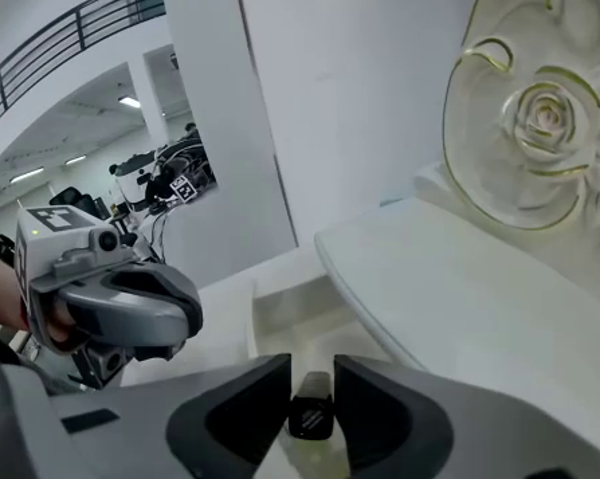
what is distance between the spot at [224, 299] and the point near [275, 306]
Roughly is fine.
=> 13 cm
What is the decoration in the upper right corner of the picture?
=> It is a pale rose with gold-coloured edging.
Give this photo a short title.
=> Gripper beside rose-decorated white furniture
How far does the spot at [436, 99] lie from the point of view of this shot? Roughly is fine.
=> 16 cm
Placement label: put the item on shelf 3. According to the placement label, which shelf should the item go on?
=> Shelf 3
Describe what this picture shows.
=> A gripper's dark jaws hold a small black object over a pale, open compartment, with a white surface and a rose-shaped decoration to the right and another handheld device to the left.
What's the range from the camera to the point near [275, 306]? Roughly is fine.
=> 17 cm
